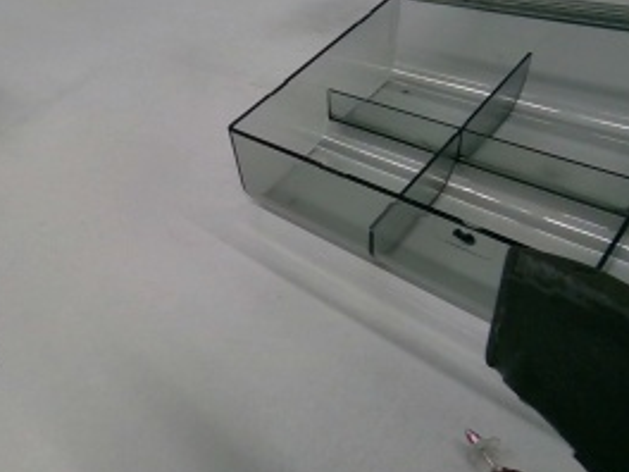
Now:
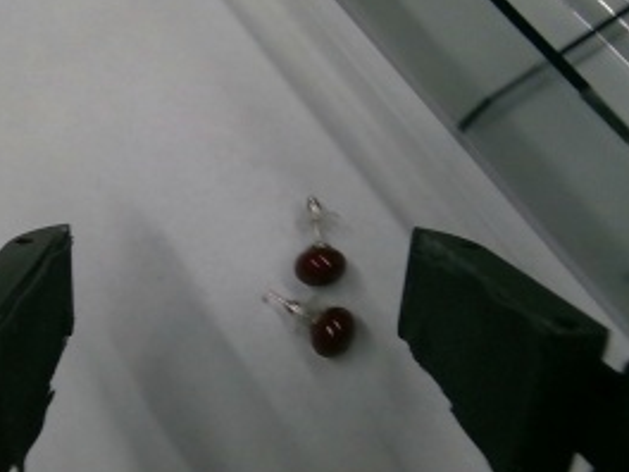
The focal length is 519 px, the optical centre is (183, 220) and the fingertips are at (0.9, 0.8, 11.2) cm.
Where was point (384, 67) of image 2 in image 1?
[467, 316]
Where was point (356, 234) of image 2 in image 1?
[518, 453]
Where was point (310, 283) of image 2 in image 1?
out of view
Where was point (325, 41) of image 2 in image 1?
[411, 309]
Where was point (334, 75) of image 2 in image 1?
[431, 331]
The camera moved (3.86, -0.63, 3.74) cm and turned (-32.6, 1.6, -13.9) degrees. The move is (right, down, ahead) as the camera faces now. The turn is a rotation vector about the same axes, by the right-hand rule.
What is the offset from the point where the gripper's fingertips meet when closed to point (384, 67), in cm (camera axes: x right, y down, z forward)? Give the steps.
Same point in image 1: (467, 316)
Lens distortion: small
Corrected for the turn = (467, 316) rotated by (32.6, -1.6, 13.9) degrees = (460, 81)
Disparity in x = 460 − 384 = 76 px
Pixels from centre = 460 − 183 = 277 px
Depth = (focal length × move right − pixels from centre × move ahead) ÷ disparity = (519 × 3.86 − 277 × 3.74) ÷ 76 = (2003.34 − 1035.98) ÷ 76 = 967.36 ÷ 76 = 12.7 cm
Right of the camera = (x − centre x) × depth ÷ focal length = (384 − 183) × 12.7 ÷ 519 = 4.9 cm
Down from the camera = (y − centre y) × depth ÷ focal length = (67 − 220) × 12.7 ÷ 519 = -3.7 cm
From the fingertips = (right, down, depth) − fingertips = (4.9, -3.7, 12.7) − (0.9, 0.8, 11.2) = (4.0, -4.5, 1.5) cm
Would the fingertips close on that exact spot? no
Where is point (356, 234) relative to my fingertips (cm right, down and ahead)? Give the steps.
Same point in image 1: (518, 453)
Lens distortion: small
Corrected for the turn = (518, 453) rotated by (32.6, -1.6, 13.9) degrees = (439, 207)
Disparity in x = 439 − 356 = 83 px
Pixels from centre = 439 − 183 = 256 px
Depth = (focal length × move right − pixels from centre × move ahead) ÷ disparity = (519 × 3.86 − 256 × 3.74) ÷ 83 = (2003.34 − 957.44) ÷ 83 = 1045.9 ÷ 83 = 12.6 cm
Right of the camera = (x − centre x) × depth ÷ focal length = (356 − 183) × 12.6 ÷ 519 = 4.2 cm
Down from the camera = (y − centre y) × depth ÷ focal length = (234 − 220) × 12.6 ÷ 519 = 0.3 cm
From the fingertips = (right, down, depth) − fingertips = (4.2, 0.3, 12.6) − (0.9, 0.8, 11.2) = (3.3, -0.5, 1.4) cm
Would the fingertips close on that exact spot? maybe
